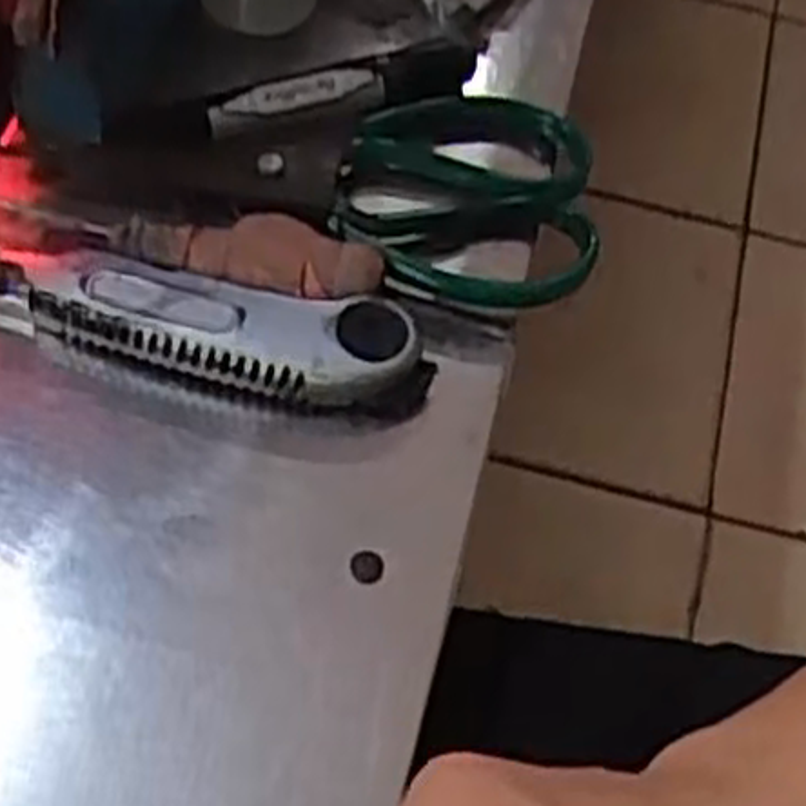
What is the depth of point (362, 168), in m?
0.523
